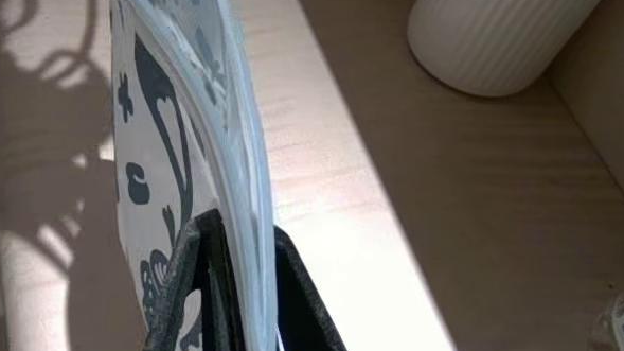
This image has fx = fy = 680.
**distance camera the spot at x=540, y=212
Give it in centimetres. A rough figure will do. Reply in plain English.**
42 cm.

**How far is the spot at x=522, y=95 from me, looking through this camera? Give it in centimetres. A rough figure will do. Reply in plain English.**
It's 48 cm away.

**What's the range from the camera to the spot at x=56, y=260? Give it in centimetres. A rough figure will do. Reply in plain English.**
It's roughly 31 cm from the lens.

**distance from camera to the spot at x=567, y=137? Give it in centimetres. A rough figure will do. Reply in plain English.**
About 47 cm from the camera.

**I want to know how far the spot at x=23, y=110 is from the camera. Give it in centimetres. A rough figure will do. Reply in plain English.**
Roughly 36 cm from the viewpoint.

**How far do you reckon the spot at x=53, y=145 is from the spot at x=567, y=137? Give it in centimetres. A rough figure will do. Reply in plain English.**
Just about 31 cm.

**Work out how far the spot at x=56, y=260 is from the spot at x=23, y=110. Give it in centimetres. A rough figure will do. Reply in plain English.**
That's roughly 10 cm.

